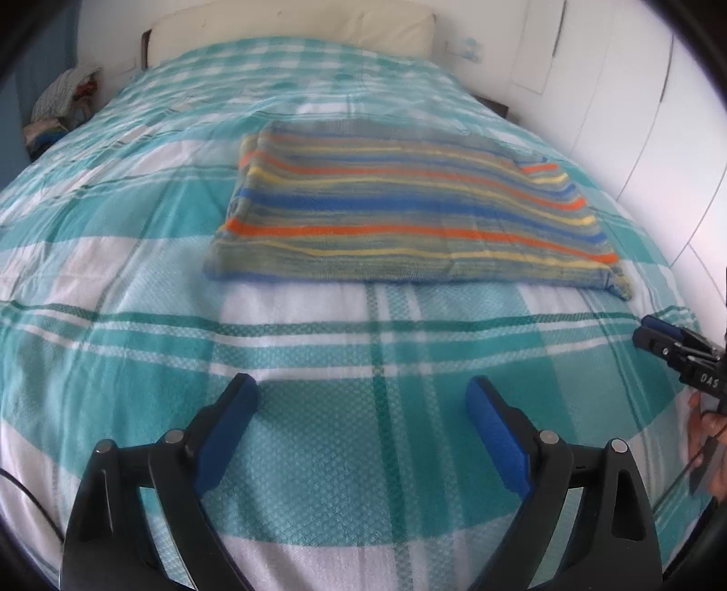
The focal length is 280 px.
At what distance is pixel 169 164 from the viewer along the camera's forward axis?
22.6 cm

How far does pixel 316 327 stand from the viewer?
0.430 feet

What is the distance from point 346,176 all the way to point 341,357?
0.17 metres

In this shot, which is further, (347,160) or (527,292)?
(347,160)

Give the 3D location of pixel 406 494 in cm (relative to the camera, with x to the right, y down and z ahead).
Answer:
(1.8, 7.5, 8.9)

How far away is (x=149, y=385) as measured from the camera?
0.10m

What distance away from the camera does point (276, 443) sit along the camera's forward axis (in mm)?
95

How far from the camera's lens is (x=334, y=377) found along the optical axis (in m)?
0.12

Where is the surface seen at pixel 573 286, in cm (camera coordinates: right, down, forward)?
(17.1, -1.2, 17.8)

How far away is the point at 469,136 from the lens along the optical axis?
32.4cm

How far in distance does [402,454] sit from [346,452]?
2.2 centimetres

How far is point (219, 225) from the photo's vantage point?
0.576 ft

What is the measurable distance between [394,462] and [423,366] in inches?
1.82

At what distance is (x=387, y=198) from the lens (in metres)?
0.21

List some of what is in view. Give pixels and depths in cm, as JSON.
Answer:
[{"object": "striped garment", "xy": [409, 213], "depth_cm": 20.1}]

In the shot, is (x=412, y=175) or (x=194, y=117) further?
(x=194, y=117)

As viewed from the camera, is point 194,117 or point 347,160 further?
point 194,117

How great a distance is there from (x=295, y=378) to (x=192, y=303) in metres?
0.07
